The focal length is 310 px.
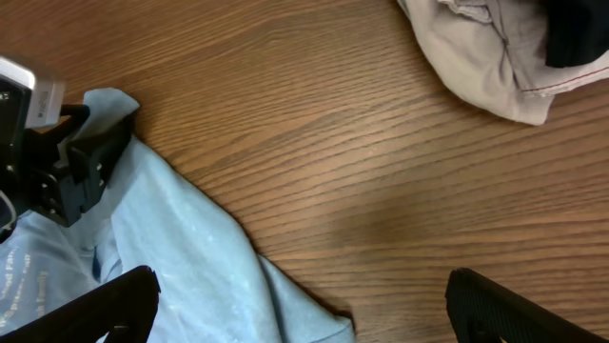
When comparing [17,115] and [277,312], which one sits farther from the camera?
[277,312]

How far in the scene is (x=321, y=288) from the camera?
278mm

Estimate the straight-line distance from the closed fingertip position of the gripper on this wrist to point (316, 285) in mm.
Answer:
197

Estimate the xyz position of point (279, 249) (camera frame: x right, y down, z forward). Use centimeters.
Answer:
(-2.1, 7.3, 28.8)

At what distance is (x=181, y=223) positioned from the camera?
1.019 feet

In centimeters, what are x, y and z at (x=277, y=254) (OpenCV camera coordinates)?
(-2.3, 7.9, 28.8)

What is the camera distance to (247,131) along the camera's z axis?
0.975 feet

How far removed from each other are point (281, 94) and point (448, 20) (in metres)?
0.148

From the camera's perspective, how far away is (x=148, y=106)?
0.323 m

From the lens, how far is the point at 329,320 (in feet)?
0.895

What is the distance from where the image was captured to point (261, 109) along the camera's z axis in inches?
11.59

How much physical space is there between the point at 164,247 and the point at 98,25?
256 mm

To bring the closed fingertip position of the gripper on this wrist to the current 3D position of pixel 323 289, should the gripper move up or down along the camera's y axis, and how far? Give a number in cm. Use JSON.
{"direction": "down", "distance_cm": 7.2}

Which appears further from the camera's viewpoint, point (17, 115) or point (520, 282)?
point (520, 282)

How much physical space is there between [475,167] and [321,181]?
0.128 metres

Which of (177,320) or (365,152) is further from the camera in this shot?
(177,320)

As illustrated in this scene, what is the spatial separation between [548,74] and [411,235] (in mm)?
148

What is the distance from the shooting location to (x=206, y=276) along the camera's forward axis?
0.302 m

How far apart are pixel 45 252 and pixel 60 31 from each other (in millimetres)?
253

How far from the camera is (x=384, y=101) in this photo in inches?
10.56

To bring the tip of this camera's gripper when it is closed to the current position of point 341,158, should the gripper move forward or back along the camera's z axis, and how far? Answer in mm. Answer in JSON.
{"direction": "forward", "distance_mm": 181}

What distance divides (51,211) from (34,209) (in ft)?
0.043

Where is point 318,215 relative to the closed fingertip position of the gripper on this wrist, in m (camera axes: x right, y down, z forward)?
(0.015, 0.006, 0.185)

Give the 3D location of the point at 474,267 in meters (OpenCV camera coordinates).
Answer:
(0.141, 0.079, 0.249)

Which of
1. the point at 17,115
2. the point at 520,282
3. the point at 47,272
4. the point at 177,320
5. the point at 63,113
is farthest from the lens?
the point at 47,272

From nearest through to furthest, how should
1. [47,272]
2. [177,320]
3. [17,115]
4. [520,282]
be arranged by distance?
[17,115]
[520,282]
[177,320]
[47,272]

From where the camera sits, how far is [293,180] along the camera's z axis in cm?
28.6
